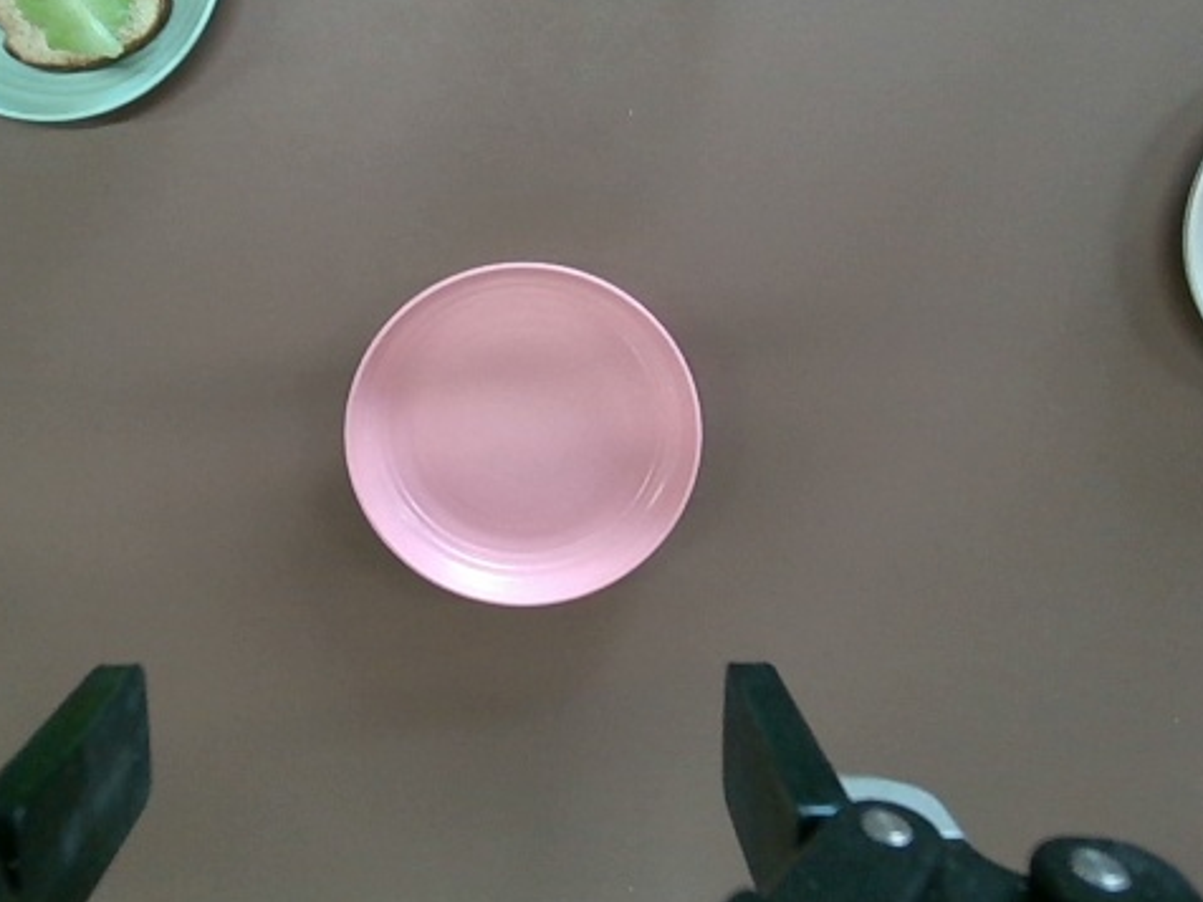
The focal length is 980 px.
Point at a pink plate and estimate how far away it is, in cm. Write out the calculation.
Pixel: (524, 408)
Opposite edges: (400, 557), (645, 312)
Apparent size = √((645 − 400)² + (557 − 312)²) = 346 px
Real size ≈ 19.5 cm
Depth = focal length × real size ÷ apparent size = 980 × 19.5 ÷ 346 = 55.2 cm
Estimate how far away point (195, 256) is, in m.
0.551
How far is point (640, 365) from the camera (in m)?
0.549
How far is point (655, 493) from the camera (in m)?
0.555
